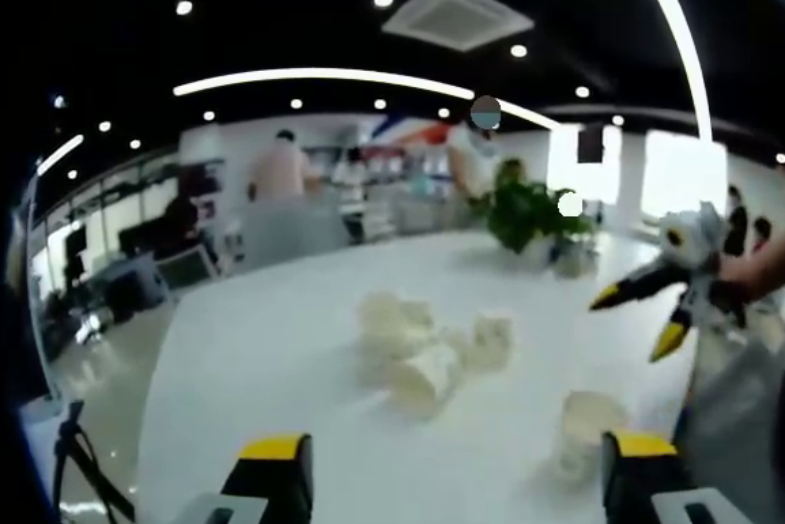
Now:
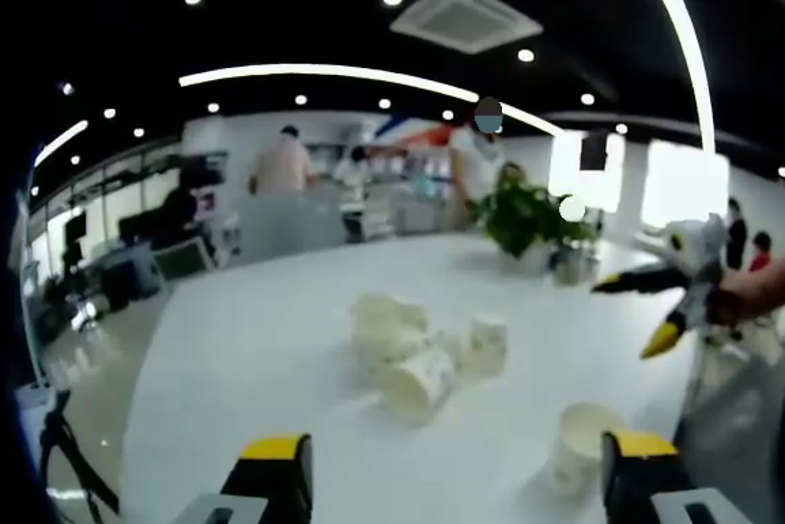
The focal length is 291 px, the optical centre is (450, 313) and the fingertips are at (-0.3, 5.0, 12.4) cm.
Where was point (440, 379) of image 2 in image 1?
[446, 374]
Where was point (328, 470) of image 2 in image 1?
[331, 468]
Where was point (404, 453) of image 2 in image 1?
[412, 448]
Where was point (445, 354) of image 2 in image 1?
[450, 349]
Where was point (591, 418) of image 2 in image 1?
[593, 406]
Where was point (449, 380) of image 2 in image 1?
[455, 374]
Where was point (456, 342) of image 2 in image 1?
[461, 337]
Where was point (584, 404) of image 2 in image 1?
[587, 393]
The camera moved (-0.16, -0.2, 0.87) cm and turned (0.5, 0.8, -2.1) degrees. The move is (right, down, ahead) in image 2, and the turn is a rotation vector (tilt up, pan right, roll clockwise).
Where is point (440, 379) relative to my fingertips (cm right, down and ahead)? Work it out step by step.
In image 1: (446, 374)
Lens distortion: small
With the camera's turn undone = (446, 374) rotated by (-0.5, -0.8, 2.1) degrees = (440, 376)
Parallax in y = 376 - 379 = -3 px, too small to triangulate
Depth: about 33.5 cm
Right of the camera = (x - centre x) * depth / focal length = (440 - 450) * 33.5 / 291 = -1.2 cm
Down from the camera = (y - centre y) * depth / focal length = (379 - 313) * 33.5 / 291 = 7.6 cm
From the fingertips = (right, down, depth) - fingertips = (-1.2, 7.6, 33.5) - (-0.3, 5.0, 12.4) = (-0.9, 2.6, 21.1) cm
Would closing now pinch that exact spot? no
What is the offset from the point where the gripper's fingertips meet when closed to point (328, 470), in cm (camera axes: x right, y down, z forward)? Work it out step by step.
In image 1: (331, 468)
Lens distortion: too large to triangulate
Depth: about 24.9 cm
Right of the camera: about -12.7 cm
Down from the camera: about 16.2 cm
From the fingertips = (right, down, depth) - fingertips = (-12.7, 16.2, 24.9) - (-0.3, 5.0, 12.4) = (-12.4, 11.2, 12.5) cm
Would closing now pinch that exact spot? no
